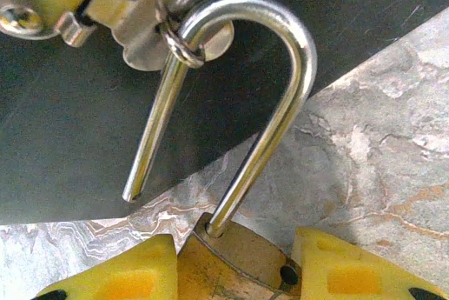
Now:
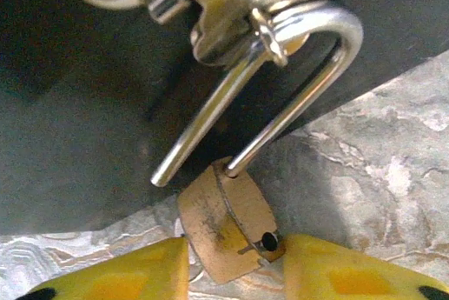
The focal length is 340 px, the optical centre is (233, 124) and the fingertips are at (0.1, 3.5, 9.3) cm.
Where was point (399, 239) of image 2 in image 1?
[358, 202]
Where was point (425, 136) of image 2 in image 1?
[384, 103]
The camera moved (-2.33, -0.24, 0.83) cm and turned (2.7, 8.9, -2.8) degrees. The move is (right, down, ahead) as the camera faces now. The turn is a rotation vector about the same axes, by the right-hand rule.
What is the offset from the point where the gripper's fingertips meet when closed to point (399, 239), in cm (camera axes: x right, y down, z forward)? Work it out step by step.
Match in image 1: (358, 202)
Lens distortion: small
Corrected for the turn = (358, 202) rotated by (-2.7, -8.9, 2.8) degrees = (298, 220)
Shift in x = 298 − 399 = -101 px
Pixels from centre = 298 − 233 = 65 px
Depth = (focal length × move right − pixels from centre × move ahead) ÷ shift = (340 × (-2.33) − 65 × 0.83) ÷ (-101) = (-792.2 − 53.95) ÷ (-101) = -846.15 ÷ (-101) = 8.4 cm
Right of the camera = (x − centre x) × depth ÷ focal length = (399 − 233) × 8.4 ÷ 340 = 4.1 cm
Down from the camera = (y − centre y) × depth ÷ focal length = (239 − 124) × 8.4 ÷ 340 = 2.8 cm
From the fingertips = (right, down, depth) − fingertips = (4.1, 2.8, 8.4) − (0.1, 3.5, 9.3) = (4.0, -0.7, -0.9) cm
Would the fingertips close on that exact spot? maybe
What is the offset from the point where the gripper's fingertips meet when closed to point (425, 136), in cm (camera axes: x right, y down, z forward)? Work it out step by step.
Match in image 1: (384, 103)
Lens distortion: small
Corrected for the turn = (384, 103) rotated by (-2.7, -8.9, 2.8) degrees = (325, 126)
Shift in x = 325 − 425 = -100 px
Pixels from centre = 325 − 233 = 92 px
Depth = (focal length × move right − pixels from centre × move ahead) ÷ shift = (340 × (-2.33) − 92 × 0.83) ÷ (-100) = (-792.2 − 76.36) ÷ (-100) = -868.56 ÷ (-100) = 8.7 cm
Right of the camera = (x − centre x) × depth ÷ focal length = (425 − 233) × 8.7 ÷ 340 = 4.9 cm
Down from the camera = (y − centre y) × depth ÷ focal length = (136 − 124) × 8.7 ÷ 340 = 0.3 cm
From the fingertips = (right, down, depth) − fingertips = (4.9, 0.3, 8.7) − (0.1, 3.5, 9.3) = (4.8, -3.2, -0.6) cm
Would the fingertips close on that exact spot? no
